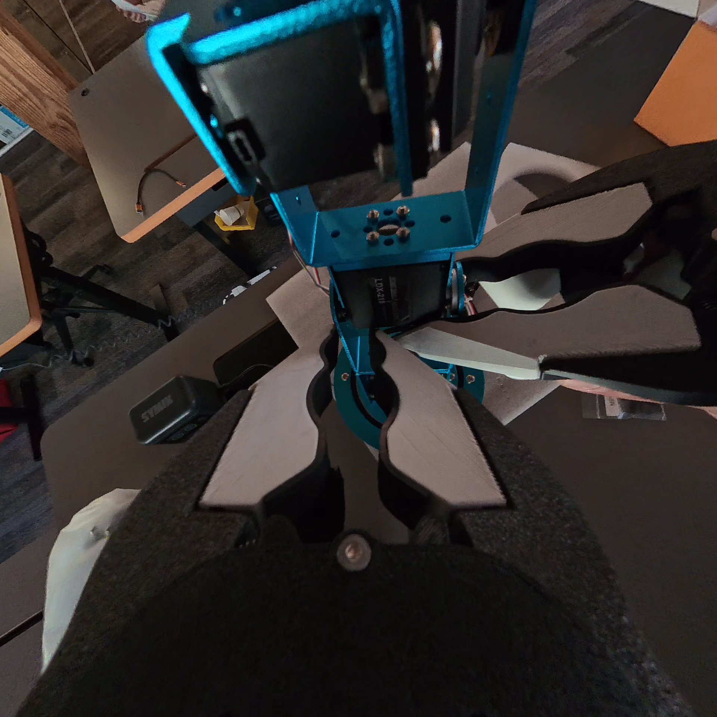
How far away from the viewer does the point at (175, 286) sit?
182.6 centimeters.
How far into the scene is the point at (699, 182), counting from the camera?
10.1 centimeters.
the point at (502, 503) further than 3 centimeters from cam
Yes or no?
Yes.
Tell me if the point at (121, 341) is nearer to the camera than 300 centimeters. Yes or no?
Yes.
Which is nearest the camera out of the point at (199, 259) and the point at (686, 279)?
The point at (686, 279).
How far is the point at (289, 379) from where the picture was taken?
9.8 centimeters.
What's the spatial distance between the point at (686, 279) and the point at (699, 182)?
3.2 centimeters.
